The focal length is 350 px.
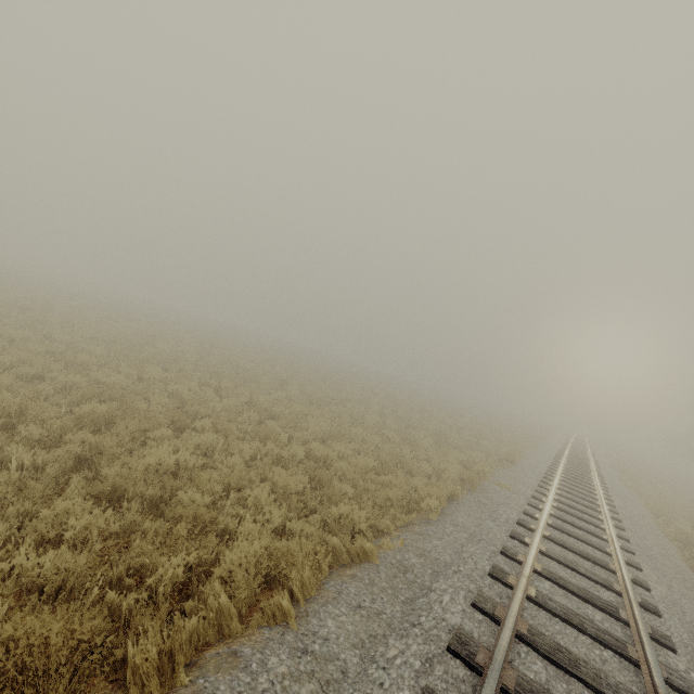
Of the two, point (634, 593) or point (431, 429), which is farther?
point (431, 429)

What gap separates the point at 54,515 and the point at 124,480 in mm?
929

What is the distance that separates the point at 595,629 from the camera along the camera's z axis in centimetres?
496

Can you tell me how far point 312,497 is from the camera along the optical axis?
7039 millimetres

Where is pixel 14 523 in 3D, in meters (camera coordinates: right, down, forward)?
(-4.09, 2.17, 4.27)

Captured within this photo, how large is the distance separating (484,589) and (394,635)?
200cm

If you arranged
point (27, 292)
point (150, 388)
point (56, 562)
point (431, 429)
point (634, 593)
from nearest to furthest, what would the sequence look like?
point (56, 562)
point (634, 593)
point (150, 388)
point (431, 429)
point (27, 292)

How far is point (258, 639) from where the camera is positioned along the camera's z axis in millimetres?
3504

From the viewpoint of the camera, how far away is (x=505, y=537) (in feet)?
24.0

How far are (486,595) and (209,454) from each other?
6.10 meters

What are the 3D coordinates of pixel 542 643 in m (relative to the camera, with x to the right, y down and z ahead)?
(2.43, 3.69, 4.32)

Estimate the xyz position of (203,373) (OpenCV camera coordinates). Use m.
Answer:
(-6.42, 1.19, 15.52)

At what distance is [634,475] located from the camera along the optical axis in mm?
26703

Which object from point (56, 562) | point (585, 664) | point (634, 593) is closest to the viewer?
point (56, 562)

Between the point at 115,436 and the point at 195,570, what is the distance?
3.82 m

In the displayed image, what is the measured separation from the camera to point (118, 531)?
4789 mm

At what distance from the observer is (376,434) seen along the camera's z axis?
1355 cm

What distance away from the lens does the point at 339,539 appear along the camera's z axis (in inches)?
236

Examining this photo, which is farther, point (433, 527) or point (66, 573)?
point (433, 527)

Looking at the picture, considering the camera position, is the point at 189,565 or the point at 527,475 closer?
the point at 189,565

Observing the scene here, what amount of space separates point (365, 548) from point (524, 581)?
8.03 ft

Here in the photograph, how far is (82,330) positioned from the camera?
1602cm
